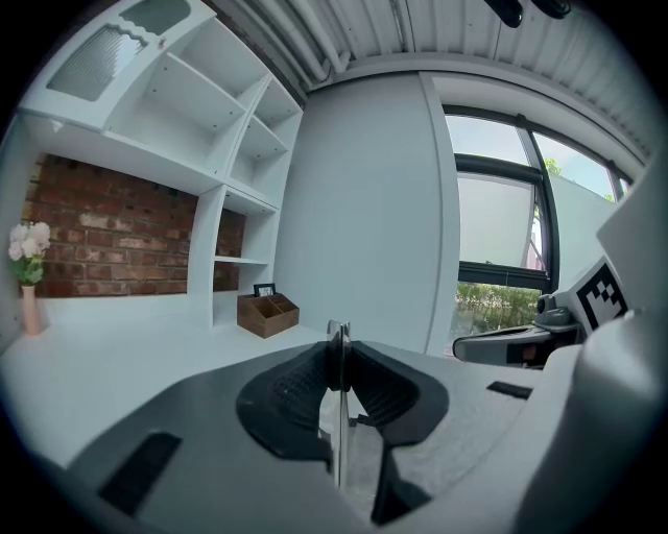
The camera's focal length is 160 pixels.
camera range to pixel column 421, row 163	752 millimetres
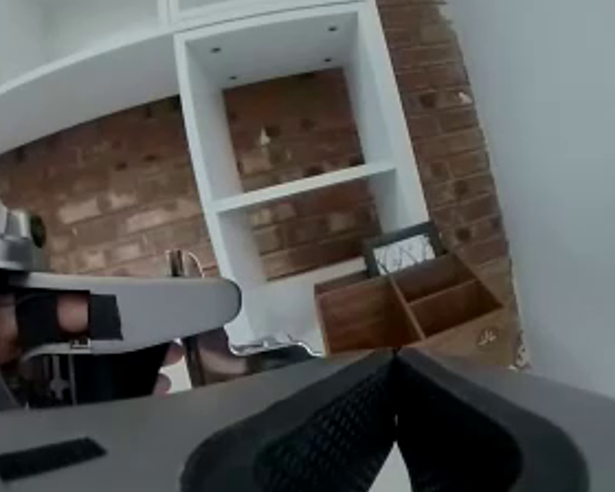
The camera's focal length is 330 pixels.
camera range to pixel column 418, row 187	448 millimetres
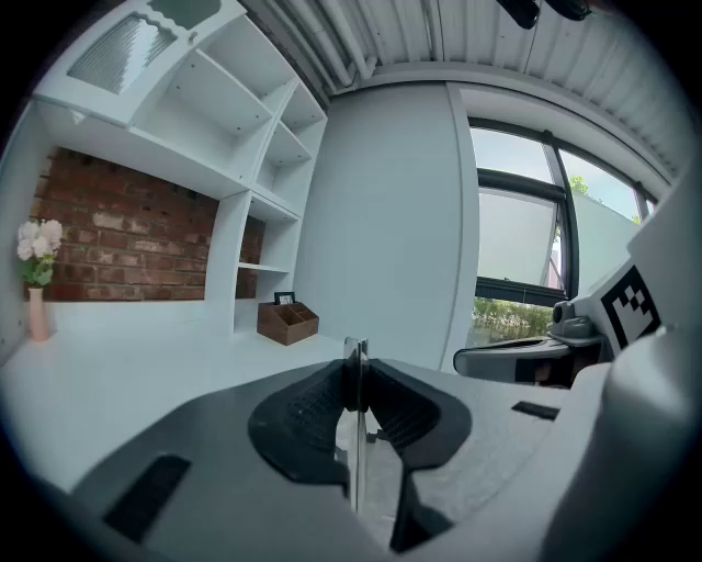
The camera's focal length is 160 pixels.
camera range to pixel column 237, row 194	494 millimetres
